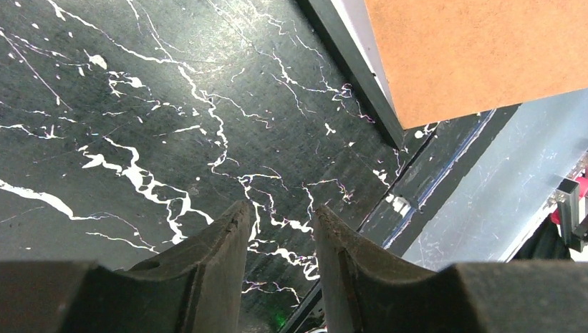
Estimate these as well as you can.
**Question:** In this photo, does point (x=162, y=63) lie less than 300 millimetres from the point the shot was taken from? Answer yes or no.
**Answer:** Yes

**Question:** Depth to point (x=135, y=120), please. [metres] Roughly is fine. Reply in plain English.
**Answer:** Seen from the camera, point (x=135, y=120) lies at a depth of 0.20 metres.

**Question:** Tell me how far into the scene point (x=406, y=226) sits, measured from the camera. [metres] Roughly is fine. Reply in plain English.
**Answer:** In camera coordinates, point (x=406, y=226) has a depth of 0.42 metres.

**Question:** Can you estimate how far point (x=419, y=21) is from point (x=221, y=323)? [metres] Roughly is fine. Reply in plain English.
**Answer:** As the crow flies, point (x=221, y=323) to point (x=419, y=21) is 0.23 metres.

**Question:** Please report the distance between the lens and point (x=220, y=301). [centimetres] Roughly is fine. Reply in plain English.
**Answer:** Point (x=220, y=301) sits 8 centimetres from the camera.

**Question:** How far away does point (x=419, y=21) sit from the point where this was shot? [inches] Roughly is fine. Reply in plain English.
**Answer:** From the viewpoint of this photo, point (x=419, y=21) is 9 inches away.

